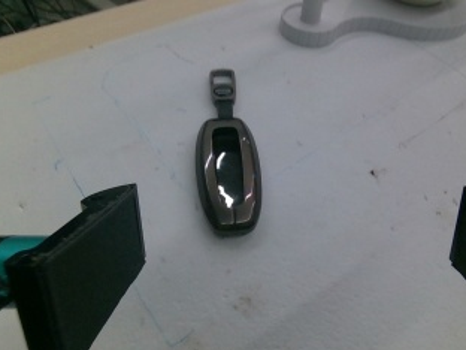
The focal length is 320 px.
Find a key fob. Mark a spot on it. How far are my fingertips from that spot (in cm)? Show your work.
Where the fingertips would meet: pixel (293, 198), depth ≈ 11.2 cm
Key fob: pixel (227, 162), depth ≈ 20.9 cm
Ahead = object depth - fingertip depth = 20.9 - 11.2 = 9.7 cm
Right of the fingertips ≈ -3.3 cm
Down from the fingertips ≈ -1.7 cm
Straight-line distance = √(ahead² + right² + down²) = √(9.7² + (-3.3)² + (-1.7)²) = 10.4 cm
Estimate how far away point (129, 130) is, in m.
0.24
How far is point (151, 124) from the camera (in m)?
0.24
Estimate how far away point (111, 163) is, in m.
0.22
